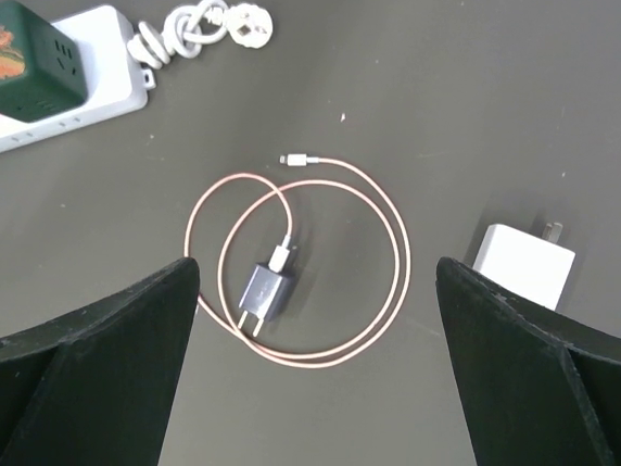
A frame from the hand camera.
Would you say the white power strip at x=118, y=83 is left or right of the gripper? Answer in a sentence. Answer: With respect to the fingers, the white power strip at x=118, y=83 is located on the left.
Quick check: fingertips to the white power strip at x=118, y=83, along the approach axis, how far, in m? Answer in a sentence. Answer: Along where the gripper points, the separation between its tips and the white power strip at x=118, y=83 is 0.202 metres.
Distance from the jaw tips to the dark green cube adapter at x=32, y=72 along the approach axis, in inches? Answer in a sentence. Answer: Projected onto the approach axis, the distance from the fingertips to the dark green cube adapter at x=32, y=72 comes to 6.3 inches.
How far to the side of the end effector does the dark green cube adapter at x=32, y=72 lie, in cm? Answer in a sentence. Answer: The lateral move that lines the hand up with the dark green cube adapter at x=32, y=72 is 18.5 centimetres left.
